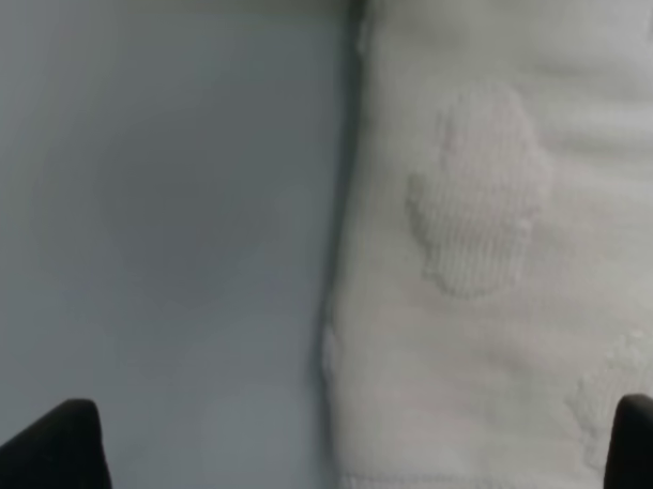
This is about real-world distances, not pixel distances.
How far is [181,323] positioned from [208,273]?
1.5cm

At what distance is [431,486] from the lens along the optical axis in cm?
16.2

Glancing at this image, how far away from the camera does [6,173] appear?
0.16 meters

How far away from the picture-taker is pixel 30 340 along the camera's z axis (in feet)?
0.55

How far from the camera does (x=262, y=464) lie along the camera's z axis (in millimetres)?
170

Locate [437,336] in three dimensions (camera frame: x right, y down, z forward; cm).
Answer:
(2.7, 2.3, 16.0)

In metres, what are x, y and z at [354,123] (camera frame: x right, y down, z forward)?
(0.007, -0.029, 0.154)

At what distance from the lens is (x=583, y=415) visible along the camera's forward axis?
161 millimetres

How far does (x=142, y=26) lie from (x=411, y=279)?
0.09m

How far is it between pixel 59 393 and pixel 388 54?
0.393 feet

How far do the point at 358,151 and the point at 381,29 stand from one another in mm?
28

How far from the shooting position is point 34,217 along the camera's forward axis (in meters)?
0.16

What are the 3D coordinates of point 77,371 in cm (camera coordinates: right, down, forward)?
(-6.5, 3.3, 16.9)

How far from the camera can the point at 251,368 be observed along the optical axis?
16.5 centimetres

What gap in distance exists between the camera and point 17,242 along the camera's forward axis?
164 mm

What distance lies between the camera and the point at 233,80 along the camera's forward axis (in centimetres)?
15.5

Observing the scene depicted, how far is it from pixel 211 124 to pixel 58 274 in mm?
55
